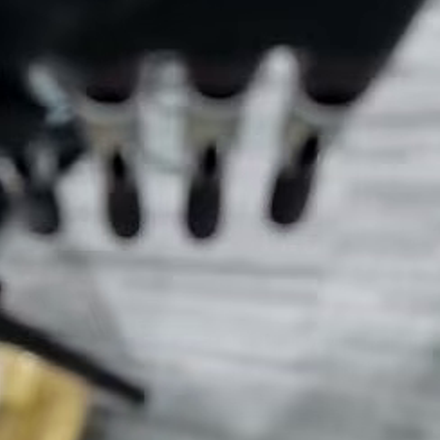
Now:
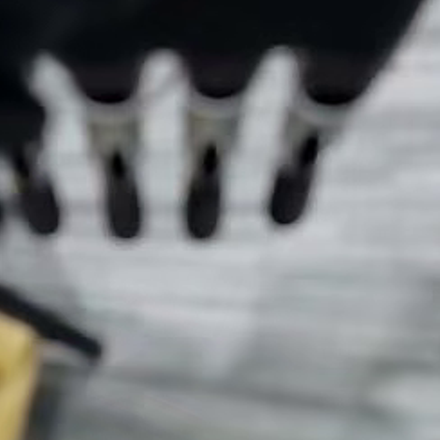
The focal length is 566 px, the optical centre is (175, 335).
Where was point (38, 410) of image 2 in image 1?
out of view
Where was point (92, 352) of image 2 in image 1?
[136, 399]
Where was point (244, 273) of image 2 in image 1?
[287, 334]
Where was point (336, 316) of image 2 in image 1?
[375, 383]
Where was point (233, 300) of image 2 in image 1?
[275, 359]
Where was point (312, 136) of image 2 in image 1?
on the gripper
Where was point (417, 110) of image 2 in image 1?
out of view
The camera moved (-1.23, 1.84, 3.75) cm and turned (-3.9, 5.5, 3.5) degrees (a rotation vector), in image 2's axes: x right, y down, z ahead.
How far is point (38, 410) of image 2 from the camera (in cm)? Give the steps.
Match in image 1: out of view, so can't triangulate
Estimated depth ≈ 73.5 cm
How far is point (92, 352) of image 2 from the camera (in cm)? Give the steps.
Match in image 1: (136, 399)
Lens distortion: small
Corrected for the turn = (136, 399) rotated by (3.9, -5.5, -3.5) degrees = (84, 365)
Disparity in y = 365 - 352 = 13 px
Pixels from centre = 365 - 335 = 30 px
Depth = (focal length · move down - pixels from centre · move ahead) / disparity = (566 · 1.84 - 30 · 3.75) / 13 = (1041.44 - 112.5) / 13 = 928.94 / 13 = 71.5 cm
